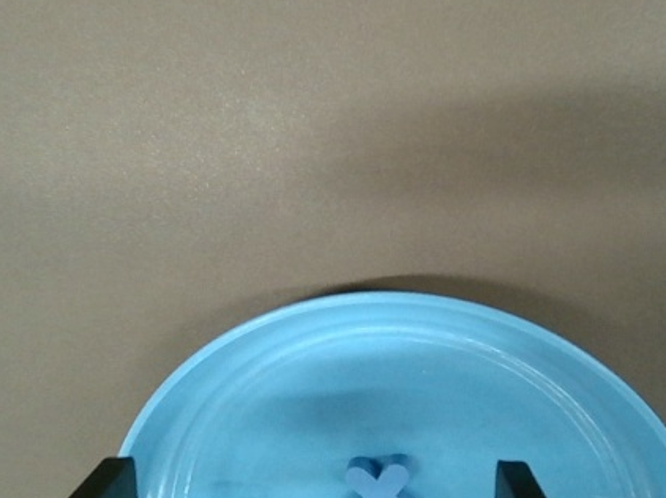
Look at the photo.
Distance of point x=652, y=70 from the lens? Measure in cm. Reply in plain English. Point x=652, y=70 sits about 18.1cm away.
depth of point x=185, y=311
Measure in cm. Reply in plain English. 21.8cm or so.
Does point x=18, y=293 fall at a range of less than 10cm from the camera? no
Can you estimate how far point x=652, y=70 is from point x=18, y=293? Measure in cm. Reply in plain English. Approximately 22.8cm.
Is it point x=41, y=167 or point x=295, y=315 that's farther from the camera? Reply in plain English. My answer is point x=41, y=167.
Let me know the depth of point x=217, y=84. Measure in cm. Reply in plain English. Approximately 20.2cm.
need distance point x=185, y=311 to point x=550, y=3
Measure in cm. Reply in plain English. Approximately 15.6cm.
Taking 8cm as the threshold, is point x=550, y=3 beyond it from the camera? yes
